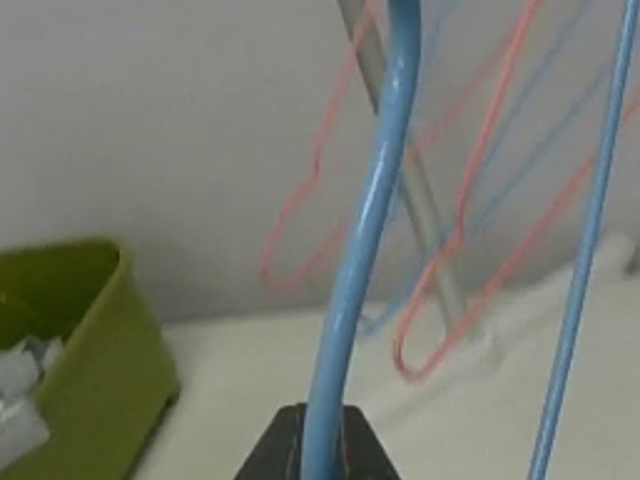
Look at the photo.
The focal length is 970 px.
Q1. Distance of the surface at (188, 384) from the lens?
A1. Approx. 102.4 cm.

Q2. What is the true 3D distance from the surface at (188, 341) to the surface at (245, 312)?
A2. Approx. 7.6 cm.

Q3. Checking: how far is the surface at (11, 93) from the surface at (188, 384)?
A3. Approx. 35.7 cm.

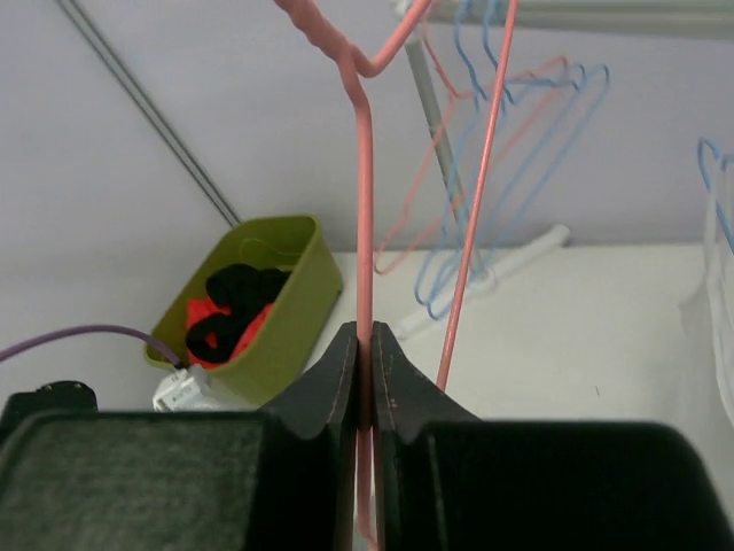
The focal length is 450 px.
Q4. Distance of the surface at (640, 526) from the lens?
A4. Approx. 2.9 cm.

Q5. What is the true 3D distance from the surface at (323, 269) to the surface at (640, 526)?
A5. Approx. 88.7 cm.

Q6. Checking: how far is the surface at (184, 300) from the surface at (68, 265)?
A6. Approx. 21.5 cm.

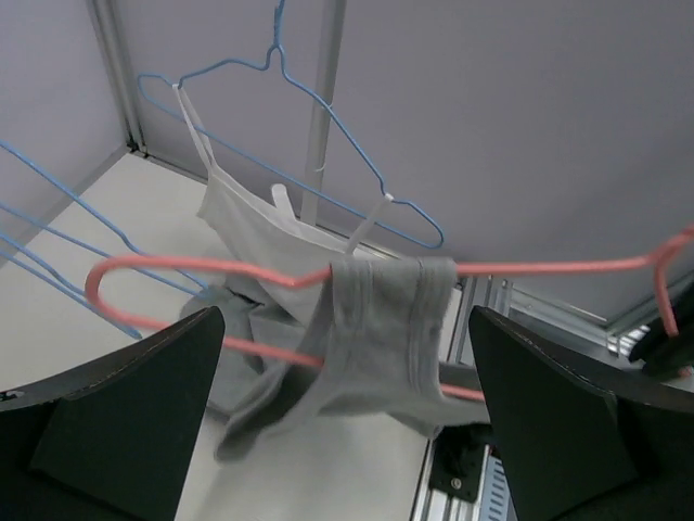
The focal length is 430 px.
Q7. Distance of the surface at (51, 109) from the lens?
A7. Approx. 66.8 cm.

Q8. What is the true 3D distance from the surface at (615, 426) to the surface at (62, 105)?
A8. Approx. 84.9 cm.

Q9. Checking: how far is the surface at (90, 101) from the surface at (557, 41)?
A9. Approx. 73.9 cm.

